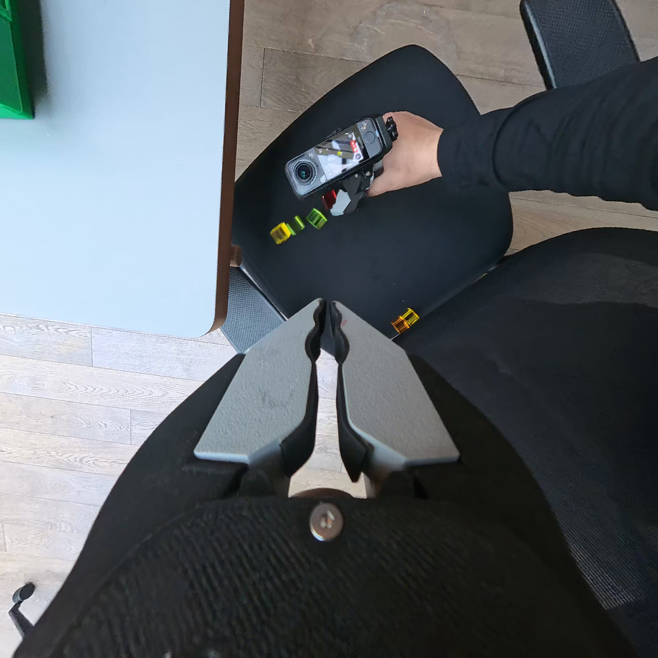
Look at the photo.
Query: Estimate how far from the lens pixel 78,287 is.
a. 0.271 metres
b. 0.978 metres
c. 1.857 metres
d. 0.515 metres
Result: a.
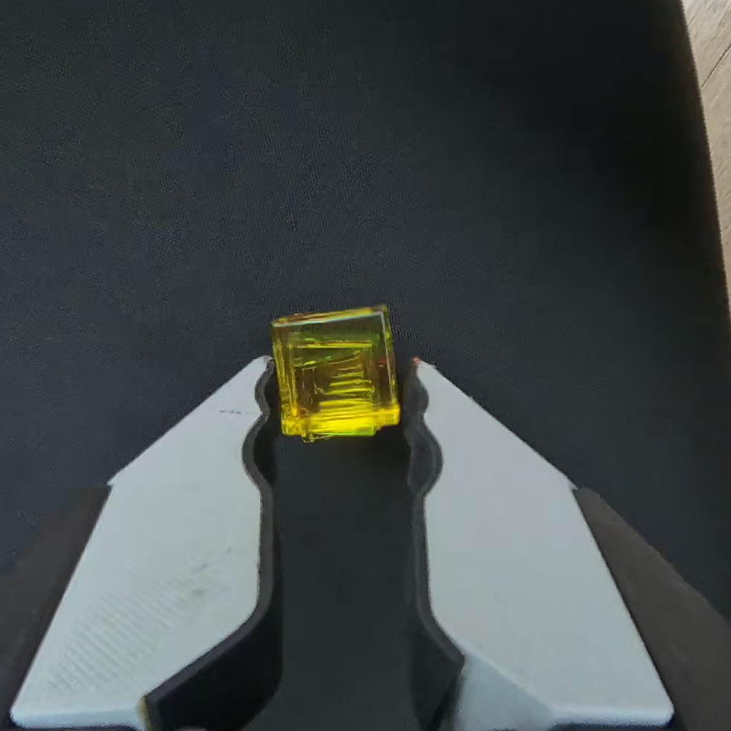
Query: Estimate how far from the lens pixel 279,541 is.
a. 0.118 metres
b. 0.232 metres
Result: b.
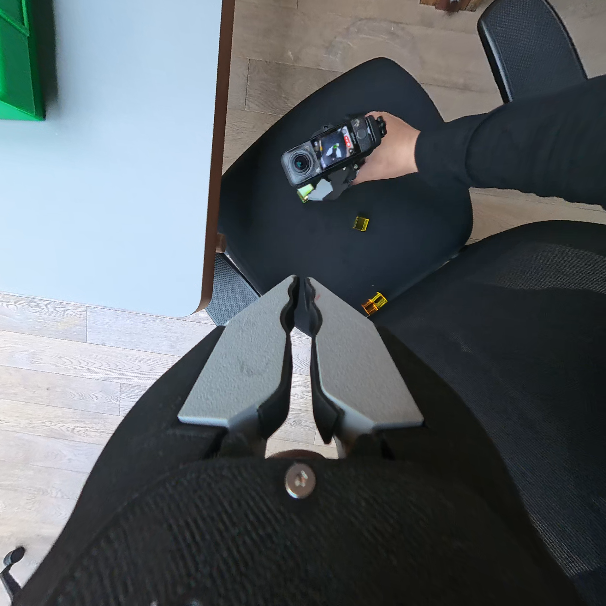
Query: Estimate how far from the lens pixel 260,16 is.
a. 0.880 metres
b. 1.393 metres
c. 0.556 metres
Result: a.
